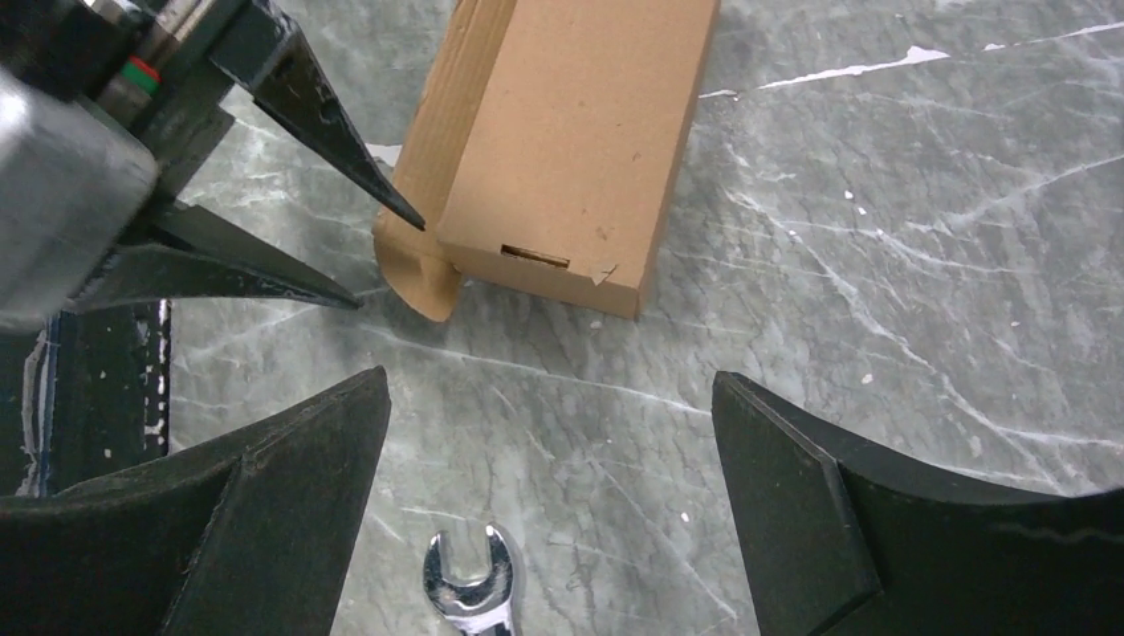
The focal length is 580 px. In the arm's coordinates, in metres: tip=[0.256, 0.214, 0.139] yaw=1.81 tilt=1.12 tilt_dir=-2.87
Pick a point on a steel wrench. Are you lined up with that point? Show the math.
Steel wrench: at (473, 603)
Where the gripper would land if it went straight down: (581, 420)
Offset right in the picture ≈ -0.048 m
Offset up in the picture ≈ -0.082 m
Picture right, in the arm's axes = (cos(yaw), sin(yaw)) = (cos(1.81), sin(1.81)) = (-0.237, 0.972)
Picture up, in the arm's axes = (-sin(yaw), cos(yaw)) = (-0.972, -0.237)
Move = offset right × picture right + offset up × picture up = -0.048 × (-0.237, 0.972) + (-0.082) × (-0.972, -0.237) = (0.091, -0.027) m
Goal = tip + move = (0.256, 0.214) + (0.091, -0.027) = (0.347, 0.187) m
Distance to move = √(0.091² + (-0.027)²) = 0.095 m
Lined up (within 0.02 m)? 0.095 ≥ 0.02, so no
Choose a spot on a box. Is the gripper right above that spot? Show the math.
Box: at (536, 171)
Where the gripper would land if it went straight down: (581, 420)
Offset right in the picture ≈ -0.016 m
Offset up in the picture ≈ 0.103 m
Picture right, in the arm's axes = (cos(yaw), sin(yaw)) = (cos(1.81), sin(1.81)) = (-0.237, 0.972)
Picture up, in the arm's axes = (-sin(yaw), cos(yaw)) = (-0.972, -0.237)
Move = offset right × picture right + offset up × picture up = -0.016 × (-0.237, 0.972) + 0.103 × (-0.972, -0.237) = (-0.096, -0.040) m
Goal = tip + move = (0.256, 0.214) + (-0.096, -0.040) = (0.160, 0.174) m
Distance to move = √((-0.096)² + (-0.040)²) = 0.104 m
Lined up (within 0.02 m)? 0.104 ≥ 0.02, so no
